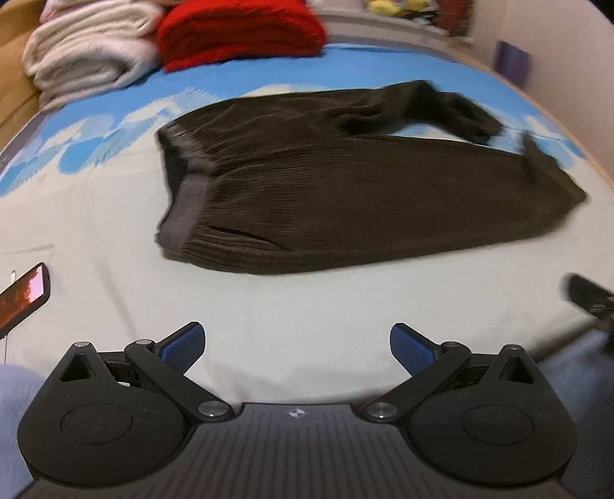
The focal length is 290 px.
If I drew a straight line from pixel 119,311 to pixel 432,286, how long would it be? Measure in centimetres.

34.6

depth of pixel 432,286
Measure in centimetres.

29.2

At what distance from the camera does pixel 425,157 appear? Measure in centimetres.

43.0

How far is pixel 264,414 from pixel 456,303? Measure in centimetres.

28.6

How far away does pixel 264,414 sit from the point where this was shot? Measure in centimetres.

5.8

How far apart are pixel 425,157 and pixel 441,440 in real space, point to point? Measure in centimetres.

47.3

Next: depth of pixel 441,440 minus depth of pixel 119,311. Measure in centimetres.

-21.8

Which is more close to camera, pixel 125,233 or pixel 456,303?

pixel 456,303

